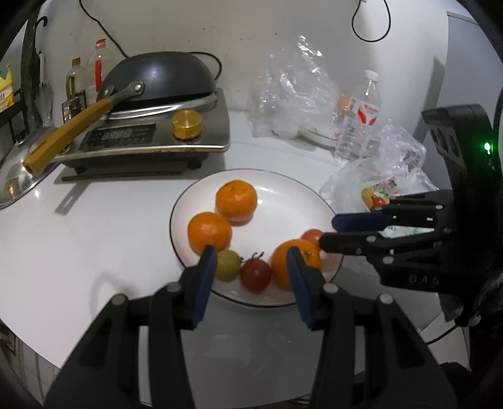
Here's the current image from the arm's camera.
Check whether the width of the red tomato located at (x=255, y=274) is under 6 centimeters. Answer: Yes.
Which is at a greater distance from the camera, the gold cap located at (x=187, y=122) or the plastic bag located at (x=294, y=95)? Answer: The plastic bag.
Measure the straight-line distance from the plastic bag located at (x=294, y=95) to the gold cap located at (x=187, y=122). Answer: About 24 centimeters.
